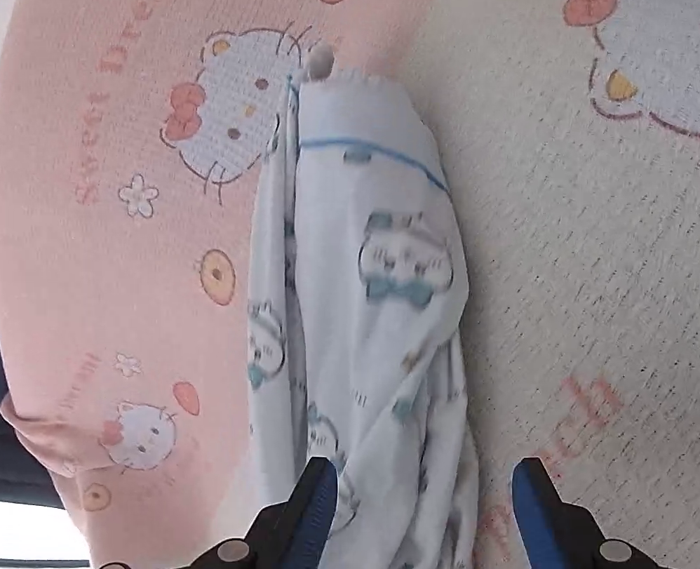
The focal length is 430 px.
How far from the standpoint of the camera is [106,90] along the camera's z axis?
1.379ft

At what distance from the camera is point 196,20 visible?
0.384 meters

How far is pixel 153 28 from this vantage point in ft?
1.278

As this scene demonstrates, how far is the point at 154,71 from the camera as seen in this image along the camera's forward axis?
41.1 cm

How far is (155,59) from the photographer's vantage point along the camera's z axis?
40.5 centimetres

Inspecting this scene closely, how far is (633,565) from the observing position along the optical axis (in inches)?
1.94

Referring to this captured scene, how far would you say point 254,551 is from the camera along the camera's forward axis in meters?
0.071

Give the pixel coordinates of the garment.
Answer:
(373, 316)
